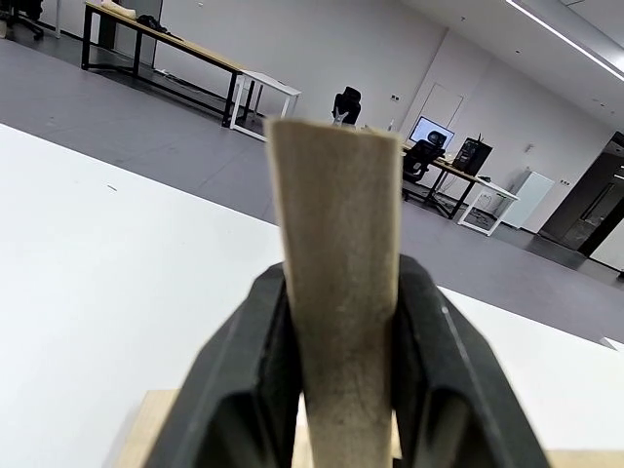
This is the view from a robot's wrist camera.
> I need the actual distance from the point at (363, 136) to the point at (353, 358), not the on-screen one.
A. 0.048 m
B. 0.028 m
A. 0.048 m
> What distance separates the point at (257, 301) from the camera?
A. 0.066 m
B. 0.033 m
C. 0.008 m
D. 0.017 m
A. 0.066 m
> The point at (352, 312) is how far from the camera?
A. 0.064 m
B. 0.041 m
A. 0.064 m
